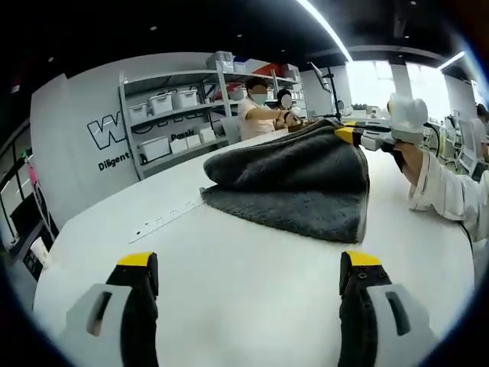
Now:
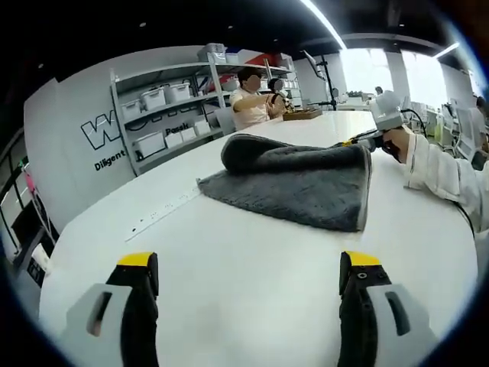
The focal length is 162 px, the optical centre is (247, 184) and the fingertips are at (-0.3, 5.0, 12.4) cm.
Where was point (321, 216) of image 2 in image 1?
[322, 228]
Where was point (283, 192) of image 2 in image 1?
[286, 204]
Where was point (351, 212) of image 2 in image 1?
[351, 225]
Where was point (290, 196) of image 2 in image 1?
[293, 209]
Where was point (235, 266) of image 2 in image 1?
[238, 273]
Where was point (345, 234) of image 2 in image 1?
[345, 245]
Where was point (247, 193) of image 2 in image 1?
[250, 204]
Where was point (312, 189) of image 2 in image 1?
[313, 202]
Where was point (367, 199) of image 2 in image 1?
[366, 211]
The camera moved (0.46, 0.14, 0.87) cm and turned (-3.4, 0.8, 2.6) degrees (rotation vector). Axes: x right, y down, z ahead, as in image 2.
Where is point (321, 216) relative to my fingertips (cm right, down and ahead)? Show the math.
Same point in image 1: (322, 228)
Lens distortion: small
Without the rotation = (322, 228) rotated by (3.4, -0.8, -2.6) degrees = (320, 214)
Disparity in y = 214 − 216 = -2 px, too small to triangulate
Depth by eye ≈ 19.2 cm
Right of the camera ≈ 9.7 cm
Down from the camera ≈ 4.2 cm
From the fingertips = (right, down, depth) − fingertips = (9.7, 4.2, 19.2) − (-0.3, 5.0, 12.4) = (10.0, -0.8, 6.8) cm
Between the fingers? no
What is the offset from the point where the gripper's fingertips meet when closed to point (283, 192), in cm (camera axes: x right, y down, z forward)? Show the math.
Same point in image 1: (286, 204)
Lens distortion: small
Without the rotation = (286, 204) rotated by (3.4, -0.8, -2.6) degrees = (284, 193)
Disparity in x = 284 − 283 = 1 px, too small to triangulate
Depth by eye ≈ 26.4 cm
Right of the camera ≈ 6.1 cm
Down from the camera ≈ 1.4 cm
From the fingertips = (right, down, depth) − fingertips = (6.1, 1.4, 26.4) − (-0.3, 5.0, 12.4) = (6.4, -3.6, 14.0) cm
Between the fingers? no
